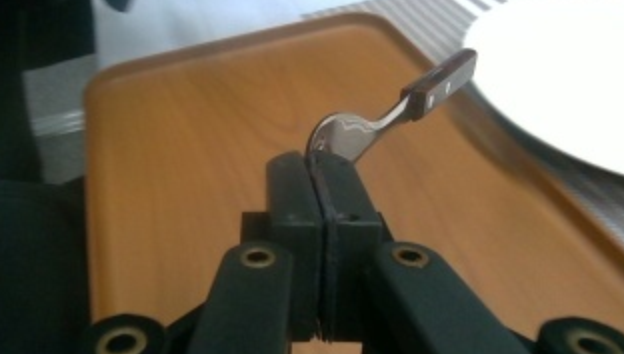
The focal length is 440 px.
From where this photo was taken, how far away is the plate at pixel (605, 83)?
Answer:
33.5 cm
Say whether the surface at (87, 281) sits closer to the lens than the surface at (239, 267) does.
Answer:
No
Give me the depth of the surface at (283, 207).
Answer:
8.7 cm
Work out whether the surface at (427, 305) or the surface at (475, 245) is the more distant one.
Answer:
The surface at (475, 245)
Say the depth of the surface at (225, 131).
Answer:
30.7 cm
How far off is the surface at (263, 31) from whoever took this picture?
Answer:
37.6 cm
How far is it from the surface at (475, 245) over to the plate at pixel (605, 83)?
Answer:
18.4 cm
